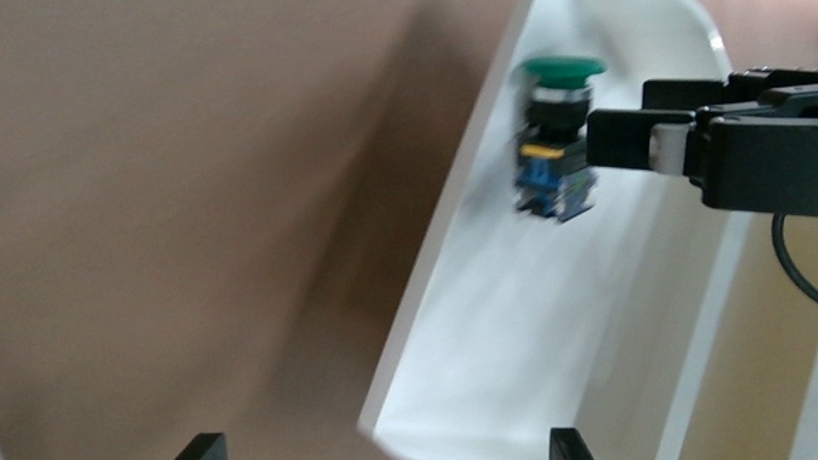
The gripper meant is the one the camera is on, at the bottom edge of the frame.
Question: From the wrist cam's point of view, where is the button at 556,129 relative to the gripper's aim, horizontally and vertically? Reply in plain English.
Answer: Relative to where the gripper currently aims, the button at 556,129 lies 2.9 inches to the right and 4.1 inches up.

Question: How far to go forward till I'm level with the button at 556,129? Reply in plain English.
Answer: The gripper's remaining advance to be level with the button at 556,129 is 4.5 inches.

